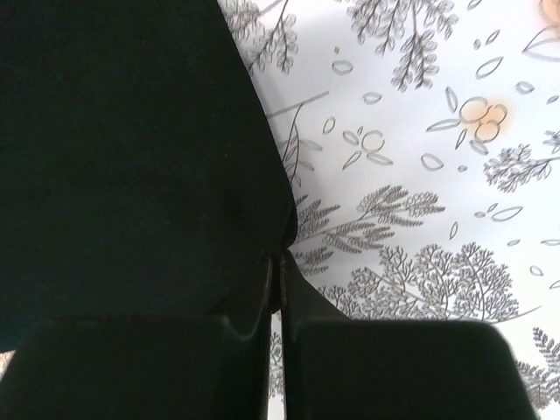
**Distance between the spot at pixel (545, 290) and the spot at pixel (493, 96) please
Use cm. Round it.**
roughly 9 cm

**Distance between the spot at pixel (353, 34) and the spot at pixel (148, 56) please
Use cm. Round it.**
roughly 7 cm

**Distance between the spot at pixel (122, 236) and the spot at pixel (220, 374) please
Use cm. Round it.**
roughly 14 cm

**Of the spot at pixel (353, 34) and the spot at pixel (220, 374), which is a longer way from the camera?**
the spot at pixel (353, 34)

